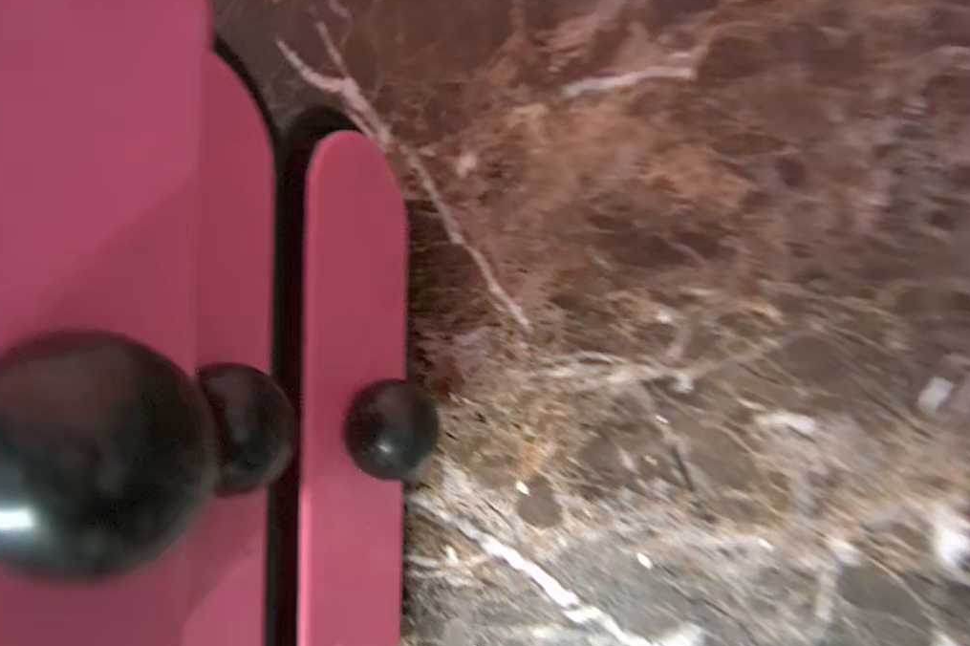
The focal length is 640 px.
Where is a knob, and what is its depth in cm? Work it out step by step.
Location: (81, 441)
Edge pixels: (79, 333), (79, 579)
Size in the image = 579 - 333 = 246 px
Actual size ~ 3.1 cm
Depth = focal length * actual size / size in the image = 640 * 3.1 / 246 = 8.1 cm
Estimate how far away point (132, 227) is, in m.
0.10
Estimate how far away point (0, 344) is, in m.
0.09
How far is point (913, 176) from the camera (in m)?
0.17
